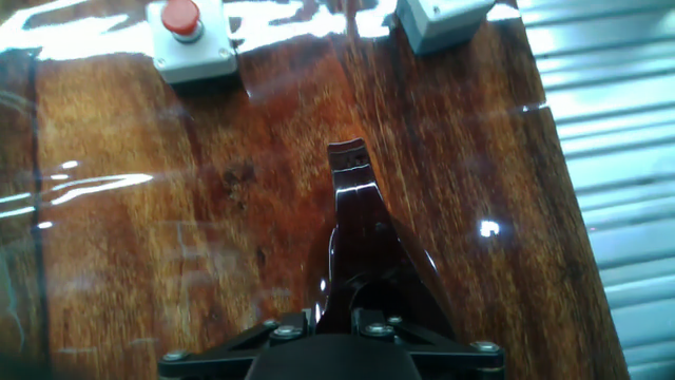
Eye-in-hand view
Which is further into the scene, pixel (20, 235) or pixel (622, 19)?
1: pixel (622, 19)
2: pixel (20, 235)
1
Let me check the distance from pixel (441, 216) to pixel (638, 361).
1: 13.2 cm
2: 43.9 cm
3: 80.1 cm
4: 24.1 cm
4
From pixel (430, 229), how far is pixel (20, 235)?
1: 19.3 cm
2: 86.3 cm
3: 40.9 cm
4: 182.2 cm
3
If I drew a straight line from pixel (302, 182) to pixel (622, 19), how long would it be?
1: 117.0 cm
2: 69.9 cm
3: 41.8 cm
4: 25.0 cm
3
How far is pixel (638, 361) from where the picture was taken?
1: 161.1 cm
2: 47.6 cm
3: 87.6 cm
2
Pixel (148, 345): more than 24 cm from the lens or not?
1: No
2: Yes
2
